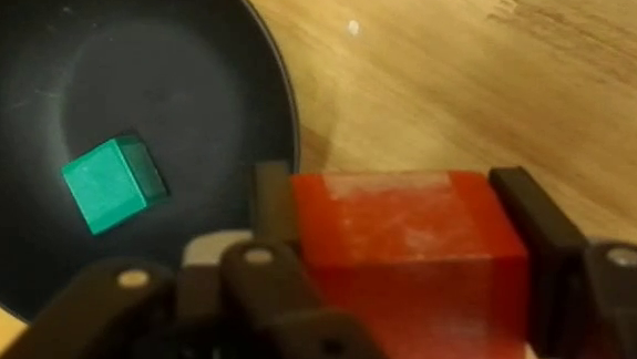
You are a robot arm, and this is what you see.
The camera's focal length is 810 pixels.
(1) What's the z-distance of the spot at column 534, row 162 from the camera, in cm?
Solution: About 34.8 centimeters
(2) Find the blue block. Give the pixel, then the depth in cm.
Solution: column 110, row 184, 35.7 centimeters
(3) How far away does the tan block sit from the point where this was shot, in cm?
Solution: This image doesn't seem to have a tan block in it.
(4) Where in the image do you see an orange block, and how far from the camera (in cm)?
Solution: column 414, row 278, 14.1 centimeters
